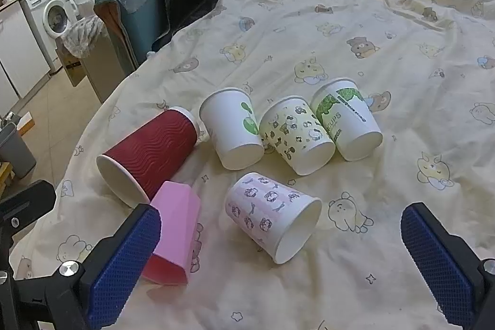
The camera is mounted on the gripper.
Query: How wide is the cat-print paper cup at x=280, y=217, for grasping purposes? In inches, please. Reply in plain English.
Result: A grasp on the cat-print paper cup at x=280, y=217 requires a jaw opening of about 2.3 inches.
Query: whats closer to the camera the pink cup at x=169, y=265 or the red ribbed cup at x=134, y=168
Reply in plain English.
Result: When the pink cup at x=169, y=265 and the red ribbed cup at x=134, y=168 are compared by distance to the camera, the closer is the pink cup.
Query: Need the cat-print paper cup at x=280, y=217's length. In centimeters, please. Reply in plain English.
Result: Measured along its longest side, the cat-print paper cup at x=280, y=217 is about 8.9 centimeters.
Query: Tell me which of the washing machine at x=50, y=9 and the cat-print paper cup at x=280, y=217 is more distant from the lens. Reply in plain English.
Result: Given the washing machine at x=50, y=9 and the cat-print paper cup at x=280, y=217, the farther one from the lens is the washing machine.
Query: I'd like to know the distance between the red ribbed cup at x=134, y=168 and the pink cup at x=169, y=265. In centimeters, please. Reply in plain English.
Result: From the red ribbed cup at x=134, y=168 to the pink cup at x=169, y=265 it is 11.1 centimeters.
